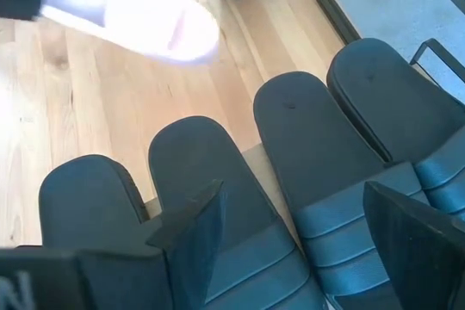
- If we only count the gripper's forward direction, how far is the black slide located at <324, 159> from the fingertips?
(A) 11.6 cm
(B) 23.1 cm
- (A)
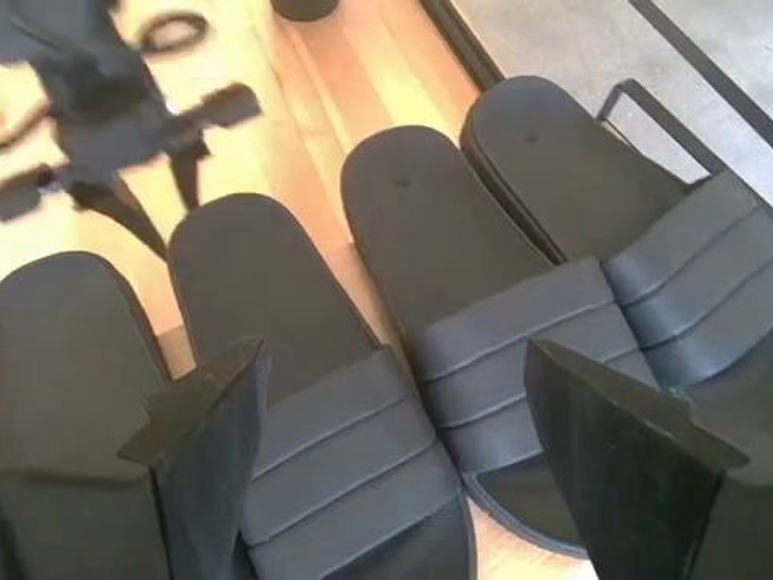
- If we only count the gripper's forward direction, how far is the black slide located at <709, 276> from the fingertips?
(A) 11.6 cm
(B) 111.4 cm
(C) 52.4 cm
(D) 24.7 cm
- (A)
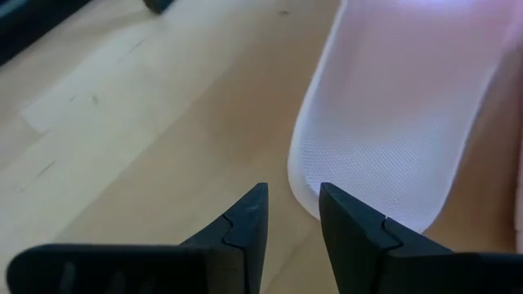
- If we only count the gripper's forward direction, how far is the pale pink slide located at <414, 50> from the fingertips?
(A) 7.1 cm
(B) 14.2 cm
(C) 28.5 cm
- (A)
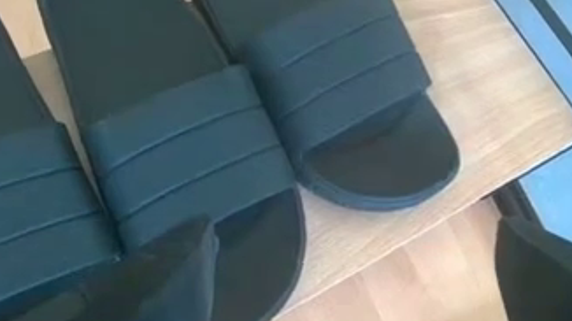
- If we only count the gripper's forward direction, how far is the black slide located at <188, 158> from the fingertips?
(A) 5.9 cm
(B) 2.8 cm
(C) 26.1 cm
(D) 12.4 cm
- (D)
